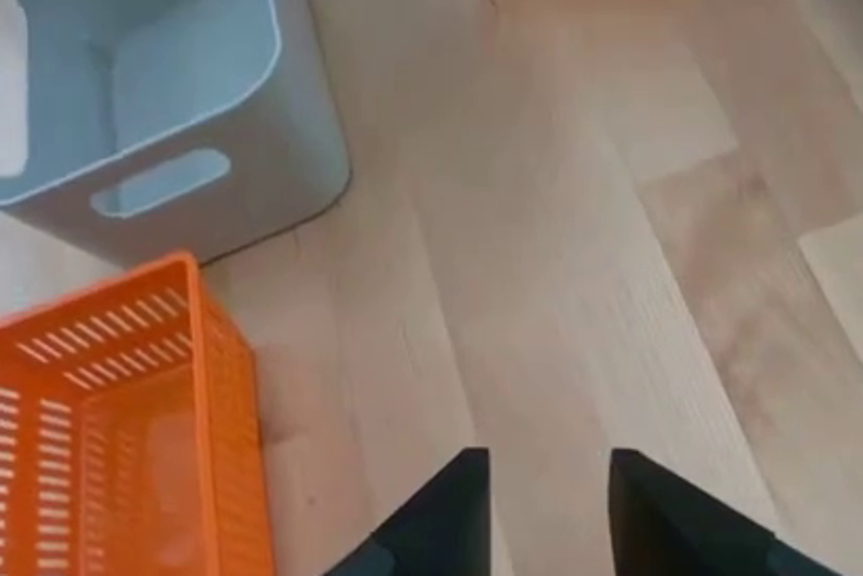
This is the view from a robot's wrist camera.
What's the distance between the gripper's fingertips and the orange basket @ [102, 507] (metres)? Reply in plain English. Looks like 0.259 m.
